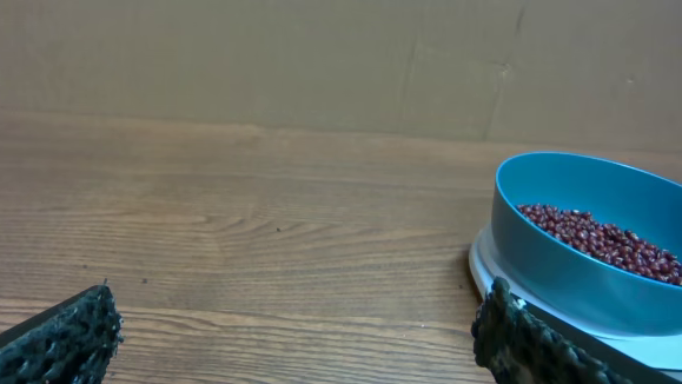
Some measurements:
the bowl at column 600, row 293 observed depth ... 23.2 cm
the bowl at column 600, row 293 side-to-side offset ... Right: 18.1 cm
